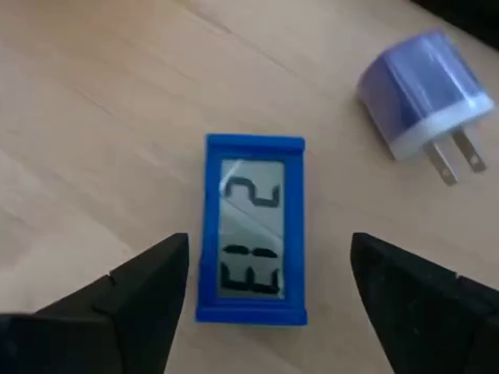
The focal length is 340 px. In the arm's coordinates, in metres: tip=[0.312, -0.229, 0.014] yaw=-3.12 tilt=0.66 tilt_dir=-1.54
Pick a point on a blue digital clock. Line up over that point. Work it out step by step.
Blue digital clock: at (254, 229)
Going straight down, the gripper lands at: (268, 244)
Error right in the picture ≈ -0.005 m
Error up in the picture ≈ 0.005 m
Picture right, in the arm's axes = (cos(yaw), sin(yaw)) = (cos(-3.12), sin(-3.12)) = (-1.000, -0.022)
Picture up, in the arm's axes = (-sin(yaw), cos(yaw)) = (0.022, -1.000)
Move = error right × picture right + error up × picture up = -0.005 × (-1.000, -0.022) + 0.005 × (0.022, -1.000) = (0.005, -0.005) m
New position = tip + move = (0.312, -0.229) + (0.005, -0.005) = (0.317, -0.234) m
Length of the move = √(0.005² + (-0.005)²) = 0.007 m
Lined up before moving (within 0.02 m)? 0.007 < 0.02, so yes
